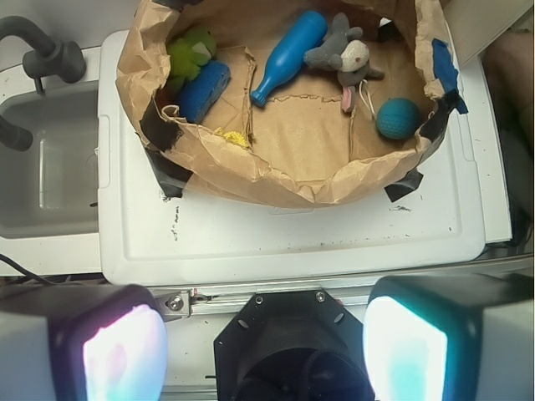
Operator: 0.02 m: is the blue ball wider than that? Answer yes or no.
Robot: yes
Operator: Say how far the blue ball @ column 398, row 116 is from the plush mouse @ column 323, row 58. A rough figure will do.
Robot: 0.09 m
